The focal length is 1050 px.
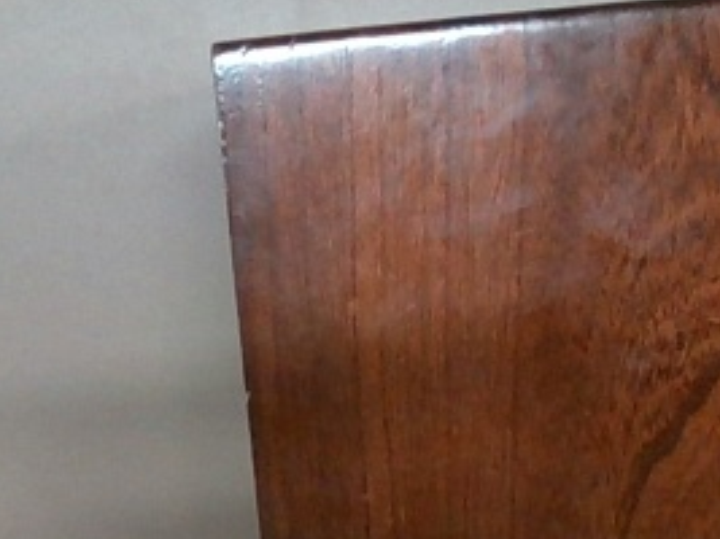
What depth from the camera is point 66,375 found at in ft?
1.779

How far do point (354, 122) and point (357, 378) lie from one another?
82mm

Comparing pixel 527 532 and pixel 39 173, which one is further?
pixel 39 173

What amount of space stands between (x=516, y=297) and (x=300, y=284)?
0.069 m

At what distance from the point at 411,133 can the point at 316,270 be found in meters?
0.052

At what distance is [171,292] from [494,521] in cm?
24.8

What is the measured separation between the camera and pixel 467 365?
346mm

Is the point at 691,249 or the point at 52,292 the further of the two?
the point at 52,292

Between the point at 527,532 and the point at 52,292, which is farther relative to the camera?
the point at 52,292

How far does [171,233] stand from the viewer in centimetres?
53.8

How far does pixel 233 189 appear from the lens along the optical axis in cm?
33.2

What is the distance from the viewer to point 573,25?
0.336 meters

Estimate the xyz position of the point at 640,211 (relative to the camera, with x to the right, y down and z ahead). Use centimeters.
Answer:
(8.7, -1.7, 34.4)

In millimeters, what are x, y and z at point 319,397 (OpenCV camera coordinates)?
(-14, 42, 343)

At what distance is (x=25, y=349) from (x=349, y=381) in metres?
0.262

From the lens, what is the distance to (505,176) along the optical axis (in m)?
0.339

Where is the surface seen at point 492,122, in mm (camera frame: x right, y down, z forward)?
(40, -45, 337)

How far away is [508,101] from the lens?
337 mm

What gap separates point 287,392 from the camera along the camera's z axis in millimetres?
342

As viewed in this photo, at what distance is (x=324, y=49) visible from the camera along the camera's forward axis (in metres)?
0.330

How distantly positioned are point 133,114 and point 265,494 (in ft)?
0.831
